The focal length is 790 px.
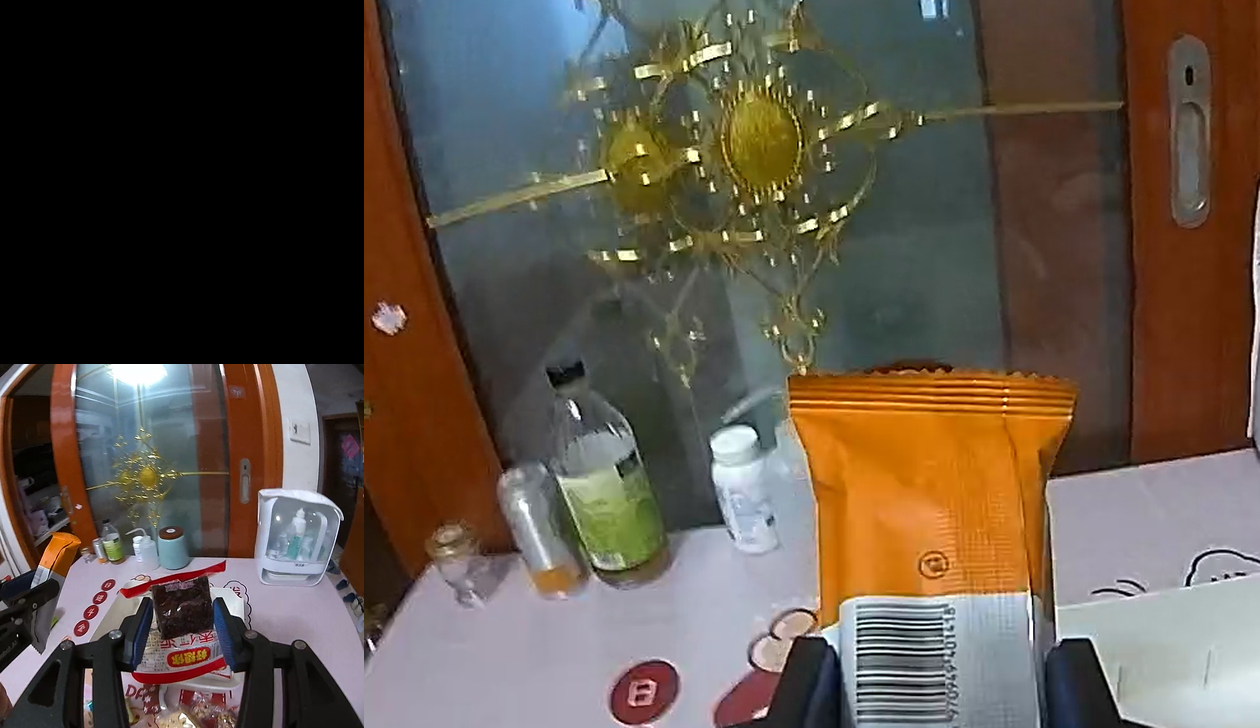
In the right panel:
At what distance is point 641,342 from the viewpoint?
686 millimetres

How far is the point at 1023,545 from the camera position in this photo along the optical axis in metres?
0.115

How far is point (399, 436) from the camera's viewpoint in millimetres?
704

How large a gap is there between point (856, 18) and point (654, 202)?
0.714 feet

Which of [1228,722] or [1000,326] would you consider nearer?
[1228,722]

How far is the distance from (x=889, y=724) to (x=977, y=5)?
58.5cm

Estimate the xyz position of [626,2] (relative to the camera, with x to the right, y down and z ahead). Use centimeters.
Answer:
(-15.3, -28.8, 56.6)

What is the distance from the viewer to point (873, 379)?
14.2cm

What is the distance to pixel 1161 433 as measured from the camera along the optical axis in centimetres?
68.8

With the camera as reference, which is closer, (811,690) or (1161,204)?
(811,690)

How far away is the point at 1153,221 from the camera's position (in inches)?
24.11

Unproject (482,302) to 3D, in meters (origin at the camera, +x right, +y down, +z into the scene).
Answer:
(-0.296, -0.061, 0.658)

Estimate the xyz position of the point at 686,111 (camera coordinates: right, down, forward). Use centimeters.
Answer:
(-10.4, -20.2, 60.0)

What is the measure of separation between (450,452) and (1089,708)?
719mm

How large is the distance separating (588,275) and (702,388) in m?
0.144

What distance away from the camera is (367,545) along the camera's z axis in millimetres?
1529

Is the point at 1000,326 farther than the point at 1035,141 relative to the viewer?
Yes

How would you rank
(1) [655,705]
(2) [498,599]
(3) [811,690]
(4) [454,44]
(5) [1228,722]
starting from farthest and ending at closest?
(2) [498,599] > (4) [454,44] > (1) [655,705] > (5) [1228,722] > (3) [811,690]

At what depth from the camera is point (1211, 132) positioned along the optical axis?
57.4 centimetres

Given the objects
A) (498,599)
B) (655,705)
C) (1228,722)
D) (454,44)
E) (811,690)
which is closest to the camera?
(811,690)

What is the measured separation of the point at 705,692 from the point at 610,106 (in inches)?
17.85

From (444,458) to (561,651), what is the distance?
240 millimetres

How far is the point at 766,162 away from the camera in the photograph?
0.609 m
